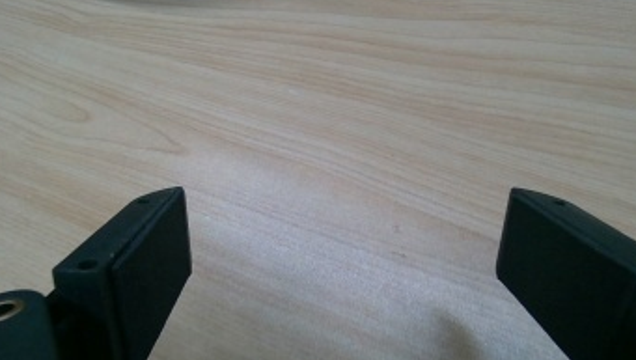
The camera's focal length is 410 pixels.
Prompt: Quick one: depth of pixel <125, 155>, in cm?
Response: 15.5

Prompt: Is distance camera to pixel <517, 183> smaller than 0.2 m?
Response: yes

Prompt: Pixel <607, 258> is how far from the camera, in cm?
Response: 6.6

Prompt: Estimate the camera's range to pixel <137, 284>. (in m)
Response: 0.069

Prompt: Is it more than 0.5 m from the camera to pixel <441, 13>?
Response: no

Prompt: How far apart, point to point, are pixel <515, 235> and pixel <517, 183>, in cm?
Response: 5.9

